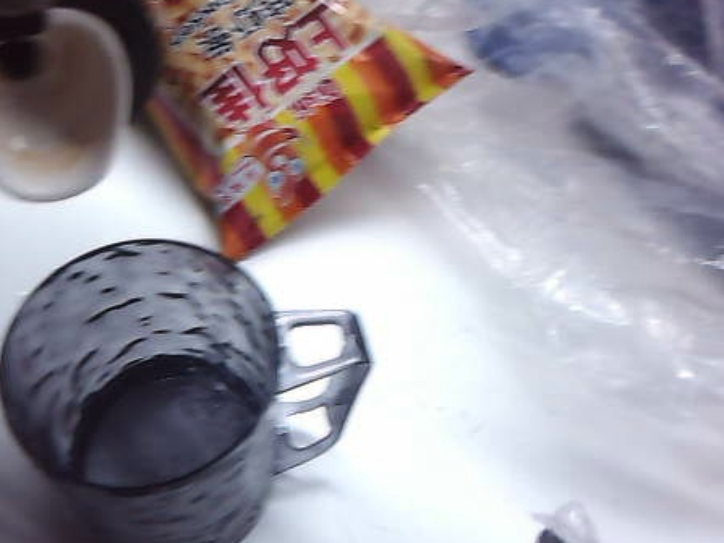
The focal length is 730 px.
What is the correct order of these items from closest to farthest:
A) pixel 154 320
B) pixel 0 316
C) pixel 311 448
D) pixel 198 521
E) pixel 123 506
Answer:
pixel 123 506, pixel 198 521, pixel 154 320, pixel 311 448, pixel 0 316

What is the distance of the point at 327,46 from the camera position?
1.073ft

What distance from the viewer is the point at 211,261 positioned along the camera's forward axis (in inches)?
8.66

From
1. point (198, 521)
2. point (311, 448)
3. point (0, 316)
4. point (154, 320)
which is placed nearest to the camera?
point (198, 521)

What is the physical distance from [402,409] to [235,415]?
0.223 feet

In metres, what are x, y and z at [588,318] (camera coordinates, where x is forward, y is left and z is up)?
(0.335, -0.100, -0.021)

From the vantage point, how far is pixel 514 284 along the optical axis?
1.120 ft

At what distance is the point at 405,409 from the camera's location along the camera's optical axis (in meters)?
0.302

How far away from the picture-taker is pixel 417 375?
31.1 centimetres

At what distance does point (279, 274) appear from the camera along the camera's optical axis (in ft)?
1.089

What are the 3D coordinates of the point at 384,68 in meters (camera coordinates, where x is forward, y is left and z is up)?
(0.336, -0.010, 0.093)

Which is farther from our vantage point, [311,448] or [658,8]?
[658,8]

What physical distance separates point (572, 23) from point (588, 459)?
0.199 m

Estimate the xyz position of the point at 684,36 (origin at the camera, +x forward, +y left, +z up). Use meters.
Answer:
(0.311, -0.132, 0.097)

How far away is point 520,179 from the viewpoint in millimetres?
373

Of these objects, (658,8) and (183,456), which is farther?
(658,8)

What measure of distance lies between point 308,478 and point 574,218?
180 mm

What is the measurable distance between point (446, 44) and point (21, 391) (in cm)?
25.1

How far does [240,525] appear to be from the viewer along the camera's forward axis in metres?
0.251

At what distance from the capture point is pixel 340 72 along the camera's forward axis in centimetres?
32.8

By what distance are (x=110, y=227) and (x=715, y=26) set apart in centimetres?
26.6

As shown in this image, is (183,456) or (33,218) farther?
(33,218)

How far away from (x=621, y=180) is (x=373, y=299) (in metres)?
0.139
